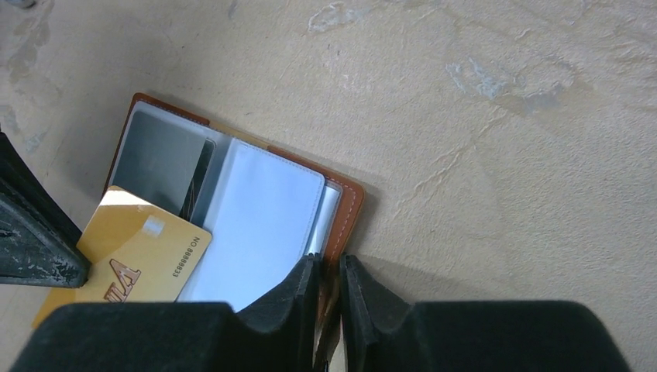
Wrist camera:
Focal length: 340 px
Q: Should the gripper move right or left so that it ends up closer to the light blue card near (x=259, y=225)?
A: left
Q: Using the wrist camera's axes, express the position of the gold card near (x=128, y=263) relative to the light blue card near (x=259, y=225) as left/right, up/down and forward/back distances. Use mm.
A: left: 67 / down: 20 / forward: 4
